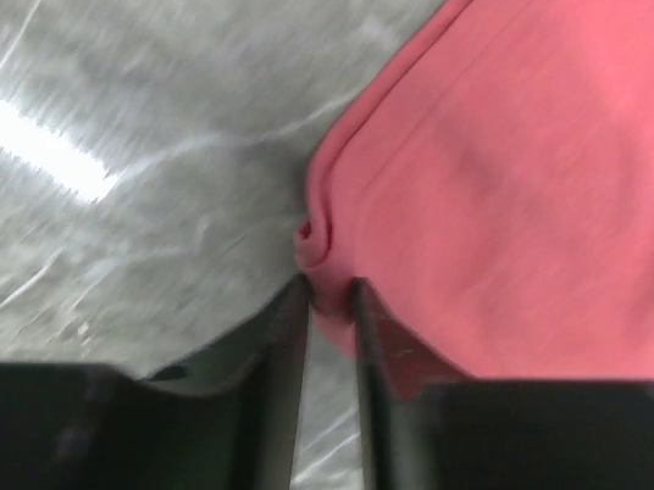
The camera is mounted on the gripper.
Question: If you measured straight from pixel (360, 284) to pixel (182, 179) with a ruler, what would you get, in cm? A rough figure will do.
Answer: 6 cm

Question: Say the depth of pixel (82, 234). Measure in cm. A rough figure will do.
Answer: 15 cm

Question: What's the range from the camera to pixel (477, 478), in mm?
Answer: 30 mm

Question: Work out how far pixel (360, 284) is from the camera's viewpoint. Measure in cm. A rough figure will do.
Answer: 14 cm

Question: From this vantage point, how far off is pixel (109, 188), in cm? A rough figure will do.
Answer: 14 cm

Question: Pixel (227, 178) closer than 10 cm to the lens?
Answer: No

